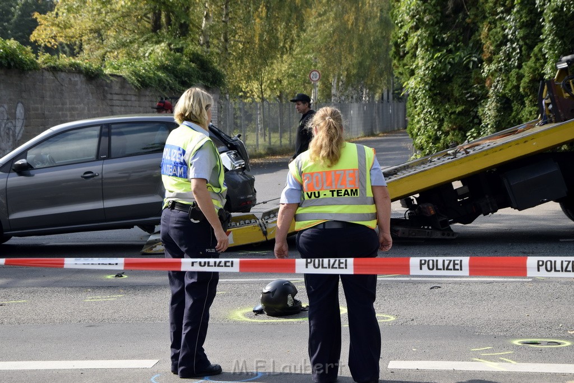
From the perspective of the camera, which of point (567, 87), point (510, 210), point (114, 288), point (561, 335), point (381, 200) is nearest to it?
point (381, 200)

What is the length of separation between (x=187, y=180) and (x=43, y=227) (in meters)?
8.93

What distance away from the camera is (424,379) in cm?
862

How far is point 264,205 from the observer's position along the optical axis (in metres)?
27.5

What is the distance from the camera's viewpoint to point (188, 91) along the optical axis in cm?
892

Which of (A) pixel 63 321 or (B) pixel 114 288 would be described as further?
(B) pixel 114 288

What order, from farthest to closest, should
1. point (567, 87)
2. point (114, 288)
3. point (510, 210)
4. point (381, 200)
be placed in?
1. point (510, 210)
2. point (567, 87)
3. point (114, 288)
4. point (381, 200)

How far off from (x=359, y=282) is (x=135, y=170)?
9.61 meters

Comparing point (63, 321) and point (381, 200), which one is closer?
point (381, 200)

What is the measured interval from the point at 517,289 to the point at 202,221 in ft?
16.9

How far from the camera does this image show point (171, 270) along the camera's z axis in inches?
348

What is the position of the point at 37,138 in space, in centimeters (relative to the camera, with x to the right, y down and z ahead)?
(-312, -67, 1766)

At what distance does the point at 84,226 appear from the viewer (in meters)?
17.5

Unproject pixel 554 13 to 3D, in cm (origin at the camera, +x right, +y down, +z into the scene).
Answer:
(496, -331, 2617)

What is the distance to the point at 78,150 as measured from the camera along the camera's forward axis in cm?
1777

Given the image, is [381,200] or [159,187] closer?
[381,200]

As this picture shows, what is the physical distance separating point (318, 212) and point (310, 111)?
11.9 meters

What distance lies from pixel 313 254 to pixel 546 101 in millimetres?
10297

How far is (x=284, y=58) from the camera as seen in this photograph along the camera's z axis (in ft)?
233

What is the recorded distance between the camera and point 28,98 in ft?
107

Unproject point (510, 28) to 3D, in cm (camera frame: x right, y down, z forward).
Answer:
(450, -328, 2836)

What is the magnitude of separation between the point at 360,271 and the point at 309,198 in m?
0.60

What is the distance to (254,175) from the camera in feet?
131
